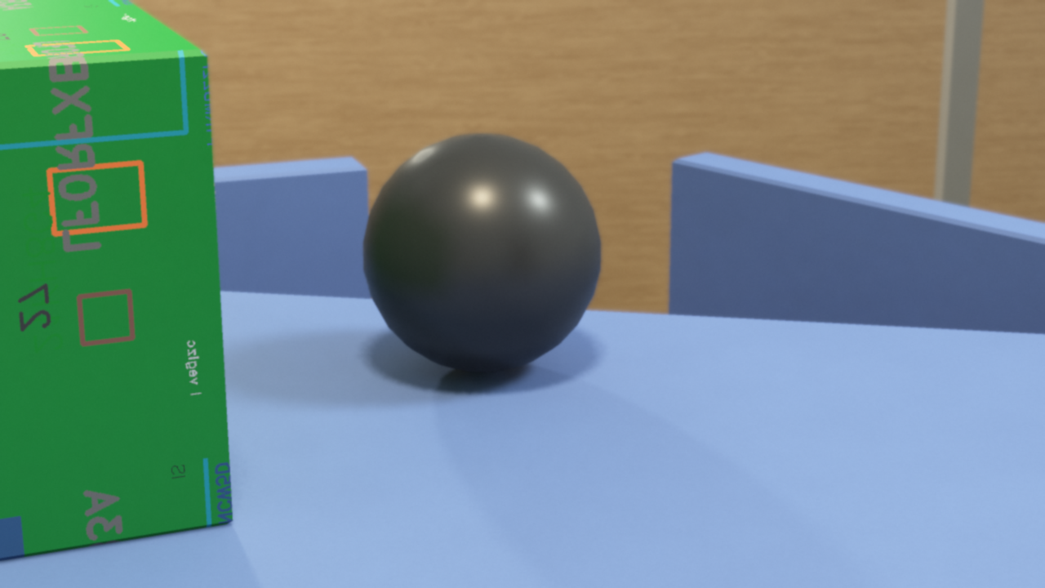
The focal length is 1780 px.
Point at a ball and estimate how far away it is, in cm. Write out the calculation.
Pixel: (482, 252)
Opposite edges: (482, 133), (482, 371)
Span in the image = 371 - 133 = 238 px
True span ≈ 4.2 cm
Depth = focal length · true span / span in the image = 1780 · 4.2 / 238 = 31.4 cm
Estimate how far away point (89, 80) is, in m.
0.234
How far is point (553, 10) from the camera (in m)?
4.289
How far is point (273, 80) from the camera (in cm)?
424.1
